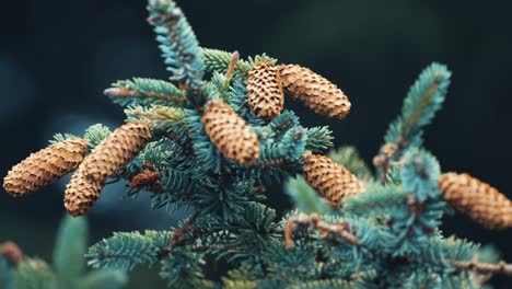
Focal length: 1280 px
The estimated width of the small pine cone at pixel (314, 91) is 26 mm.
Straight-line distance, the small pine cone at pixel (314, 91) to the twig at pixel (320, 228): 177 mm.
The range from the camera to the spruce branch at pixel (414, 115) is 850 mm.
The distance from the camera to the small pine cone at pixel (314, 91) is 1017 mm.
